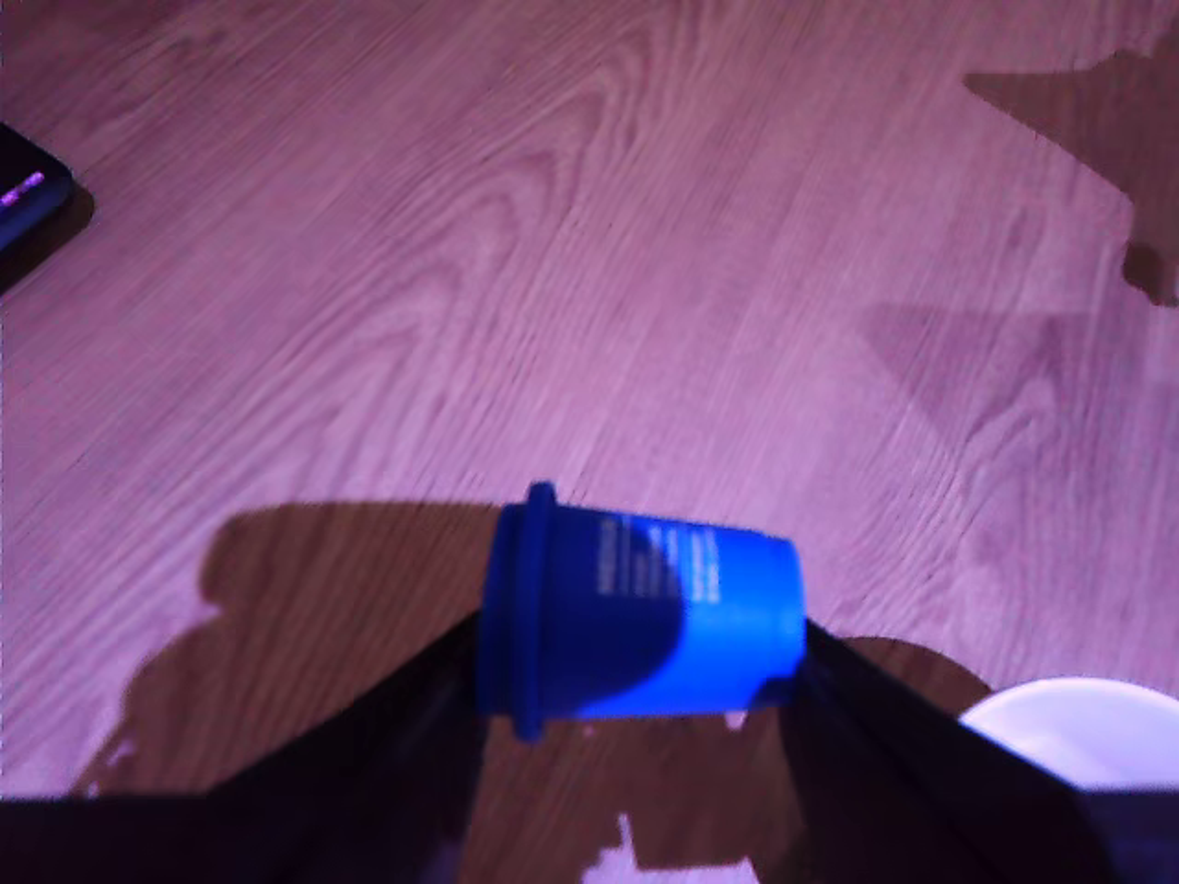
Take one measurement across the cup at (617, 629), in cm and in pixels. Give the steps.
Real size ≈ 4.0 cm
Opposite edges: (485, 599), (792, 671)
Size in the image = sqrt((792 - 485)^2 + (671 - 599)^2) = 315 px
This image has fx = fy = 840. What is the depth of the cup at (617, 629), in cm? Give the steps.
Distance = focal length * real size / size in the image = 840 * 4.0 / 315 = 10.7 cm
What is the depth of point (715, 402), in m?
0.271
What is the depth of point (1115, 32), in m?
0.390
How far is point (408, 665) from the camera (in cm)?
11.2
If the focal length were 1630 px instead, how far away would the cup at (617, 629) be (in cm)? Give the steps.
Distance = focal length * real size / size in the image = 1630 * 4.0 / 315 = 20.7 cm
